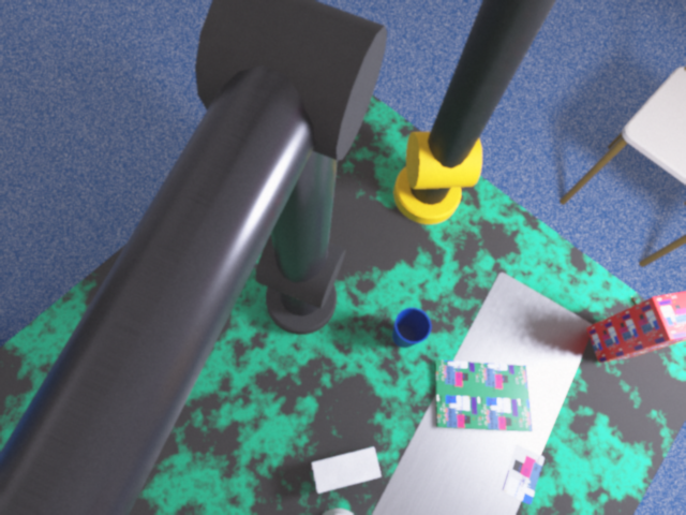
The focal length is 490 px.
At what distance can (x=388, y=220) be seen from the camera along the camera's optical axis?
3.475 ft

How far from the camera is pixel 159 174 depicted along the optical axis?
1.91 m

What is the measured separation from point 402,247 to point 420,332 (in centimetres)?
19.5

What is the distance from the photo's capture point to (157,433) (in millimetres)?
285

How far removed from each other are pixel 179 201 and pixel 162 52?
2.13 m

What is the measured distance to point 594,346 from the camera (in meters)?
0.98

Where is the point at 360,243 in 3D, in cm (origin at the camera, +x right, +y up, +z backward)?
(3.7, 3.0, -103.4)

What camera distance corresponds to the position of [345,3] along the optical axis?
2.33 metres

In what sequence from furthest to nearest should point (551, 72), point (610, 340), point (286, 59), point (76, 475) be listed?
point (551, 72) → point (610, 340) → point (286, 59) → point (76, 475)

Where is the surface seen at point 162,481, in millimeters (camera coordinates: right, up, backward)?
(-306, -379, -838)

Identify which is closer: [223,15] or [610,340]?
[223,15]

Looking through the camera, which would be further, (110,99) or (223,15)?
(110,99)

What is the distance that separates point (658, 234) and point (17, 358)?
7.109 ft

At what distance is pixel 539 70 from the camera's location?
2.26m

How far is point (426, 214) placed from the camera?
3.386 feet

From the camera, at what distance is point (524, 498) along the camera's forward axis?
0.87 m

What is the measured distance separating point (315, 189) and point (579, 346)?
0.74m
